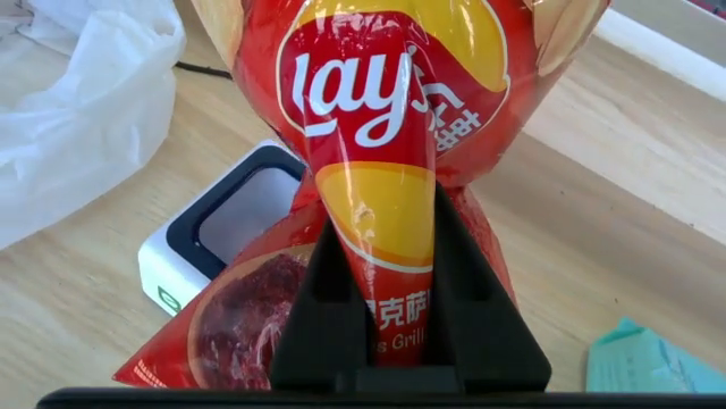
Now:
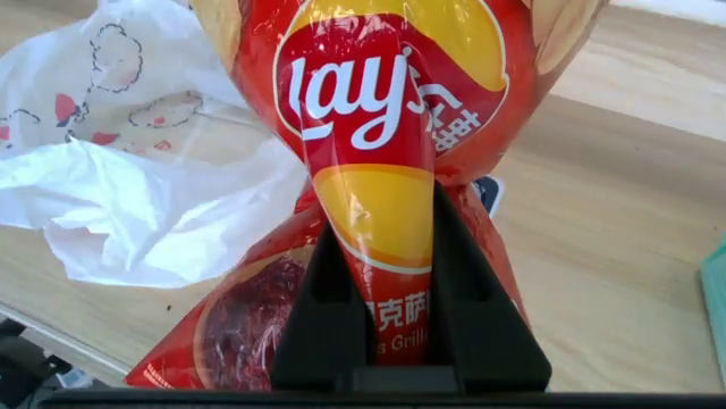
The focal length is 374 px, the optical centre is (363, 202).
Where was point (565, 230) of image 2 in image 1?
hidden
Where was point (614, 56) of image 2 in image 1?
[560, 84]
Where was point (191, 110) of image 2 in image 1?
[10, 28]
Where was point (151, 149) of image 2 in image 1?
out of view
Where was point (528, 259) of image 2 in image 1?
hidden
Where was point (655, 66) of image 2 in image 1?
[599, 106]
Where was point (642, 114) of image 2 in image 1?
[577, 156]
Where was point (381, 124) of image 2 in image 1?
moved
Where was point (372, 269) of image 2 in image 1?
moved
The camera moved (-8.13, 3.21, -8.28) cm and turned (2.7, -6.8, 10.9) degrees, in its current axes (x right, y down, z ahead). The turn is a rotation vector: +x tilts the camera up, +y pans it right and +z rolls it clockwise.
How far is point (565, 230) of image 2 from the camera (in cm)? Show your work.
In image 1: hidden, so can't triangulate
Estimated depth ≈ 39.6 cm
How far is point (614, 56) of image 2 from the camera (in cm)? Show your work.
In image 1: (560, 84)
Lens distortion: small
Without the rotation = (560, 84) rotated by (-2.7, 6.8, -10.9) degrees = (590, 55)
Disparity in x = 590 − 614 = -24 px
Pixels from centre = 590 − 363 = 227 px
Depth = (focal length × move right − pixels from centre × move ahead) ÷ disparity = (374 × (-8.13) − 227 × (-8.28)) ÷ (-24) = (-3040.62 − (-1879.56)) ÷ (-24) = -1161.06 ÷ (-24) = 48.4 cm
